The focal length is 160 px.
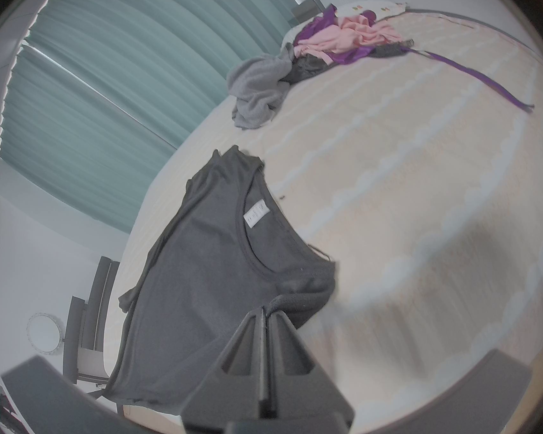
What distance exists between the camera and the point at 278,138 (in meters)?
0.266

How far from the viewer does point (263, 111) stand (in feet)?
0.973

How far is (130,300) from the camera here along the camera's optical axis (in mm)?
306

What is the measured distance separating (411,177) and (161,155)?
194.3cm

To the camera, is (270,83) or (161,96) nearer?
(270,83)

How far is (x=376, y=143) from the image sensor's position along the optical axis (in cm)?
15.2

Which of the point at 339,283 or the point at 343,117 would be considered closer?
the point at 339,283

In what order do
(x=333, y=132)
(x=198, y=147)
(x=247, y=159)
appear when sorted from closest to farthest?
1. (x=333, y=132)
2. (x=247, y=159)
3. (x=198, y=147)

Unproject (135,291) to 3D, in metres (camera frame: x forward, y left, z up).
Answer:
(0.317, 0.346, -0.187)

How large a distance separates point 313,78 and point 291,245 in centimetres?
40.0

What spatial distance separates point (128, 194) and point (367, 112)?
95.20 inches

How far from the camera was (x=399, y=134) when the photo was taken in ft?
0.454

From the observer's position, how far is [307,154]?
206mm

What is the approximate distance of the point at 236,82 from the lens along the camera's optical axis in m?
0.333

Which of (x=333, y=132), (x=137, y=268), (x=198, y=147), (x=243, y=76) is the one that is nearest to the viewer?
(x=333, y=132)

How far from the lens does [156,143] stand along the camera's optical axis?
1.353 m

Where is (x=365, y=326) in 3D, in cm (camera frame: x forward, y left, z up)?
(9.1, -6.6, -7.3)

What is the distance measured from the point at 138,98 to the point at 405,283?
6.235 feet

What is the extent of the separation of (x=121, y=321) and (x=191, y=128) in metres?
1.587

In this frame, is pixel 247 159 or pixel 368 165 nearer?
pixel 368 165

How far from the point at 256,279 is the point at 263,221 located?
65mm

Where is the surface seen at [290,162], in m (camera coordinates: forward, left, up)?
(0.217, -0.026, 0.073)

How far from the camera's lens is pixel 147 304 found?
27.2 cm
